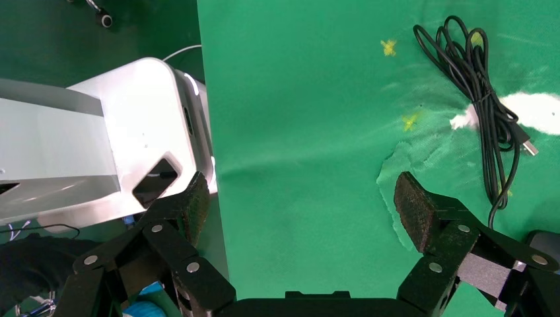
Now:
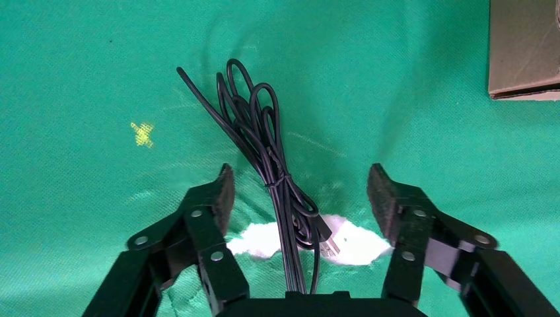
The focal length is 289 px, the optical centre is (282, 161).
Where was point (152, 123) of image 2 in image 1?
[395, 39]
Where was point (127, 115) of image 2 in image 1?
[378, 35]
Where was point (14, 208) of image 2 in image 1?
[307, 101]
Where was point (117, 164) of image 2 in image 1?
[372, 68]
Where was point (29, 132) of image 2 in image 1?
[318, 53]
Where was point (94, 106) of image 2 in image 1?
[357, 33]
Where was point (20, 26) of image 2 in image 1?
out of view
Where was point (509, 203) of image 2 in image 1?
out of view
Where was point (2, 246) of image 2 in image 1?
[300, 126]
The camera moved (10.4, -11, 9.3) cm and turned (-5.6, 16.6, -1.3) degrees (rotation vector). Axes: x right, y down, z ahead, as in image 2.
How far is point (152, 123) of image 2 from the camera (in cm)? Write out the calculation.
Match in image 1: (395, 39)
Lens distortion: small
Corrected for the turn = (395, 39) rotated by (5.6, -16.6, 1.3) degrees = (312, 16)
Parallax in x = 312 − 152 = 160 px
Pixels from centre = 312 − 282 = 30 px
Depth = (focal length × move right − pixels from centre × move ahead) / parallax = (289 × 10.4 − 30 × 9.3) / 160 = (3005.6 − 279) / 160 = 2726.6 / 160 = 17.0 cm
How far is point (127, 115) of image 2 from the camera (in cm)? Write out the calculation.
Match in image 1: (378, 35)
Lens distortion: small
Corrected for the turn = (378, 35) rotated by (5.6, -16.6, 1.3) degrees = (296, 9)
Parallax in x = 296 − 127 = 169 px
Pixels from centre = 296 − 282 = 14 px
Depth = (focal length × move right − pixels from centre × move ahead) / parallax = (289 × 10.4 − 14 × 9.3) / 169 = (3005.6 − 130.2) / 169 = 2875.4 / 169 = 17.0 cm
